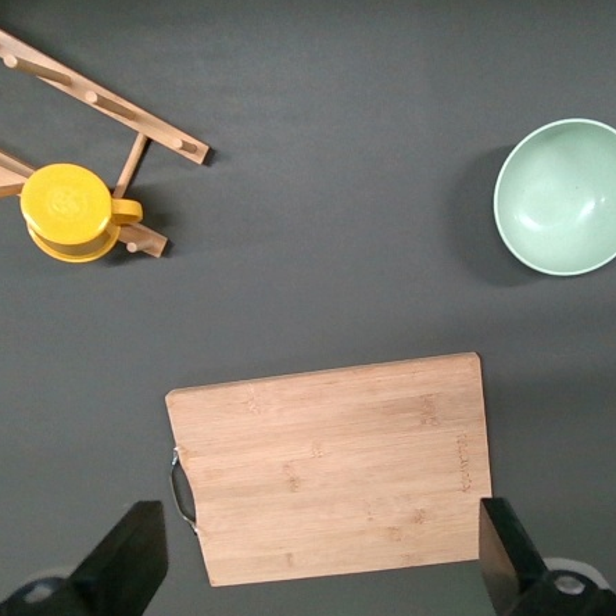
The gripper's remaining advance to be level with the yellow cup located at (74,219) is 28.3 centimeters.
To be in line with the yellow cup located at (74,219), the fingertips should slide 22.2 centimeters left.
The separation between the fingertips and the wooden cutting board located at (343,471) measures 42.7 centimeters.
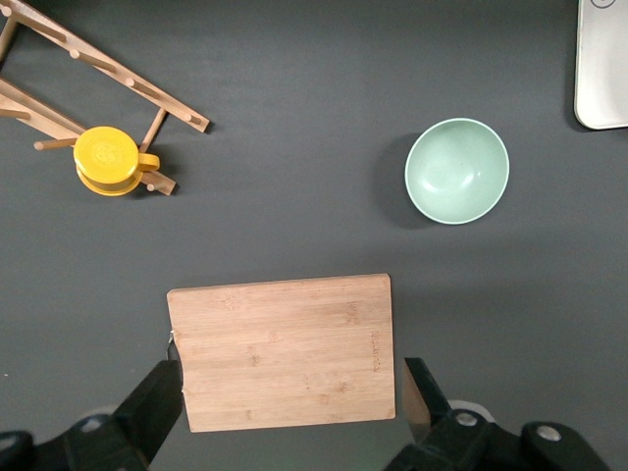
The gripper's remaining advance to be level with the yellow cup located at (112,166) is 28.5 centimeters.
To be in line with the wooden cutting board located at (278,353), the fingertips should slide 5.0 centimeters left.
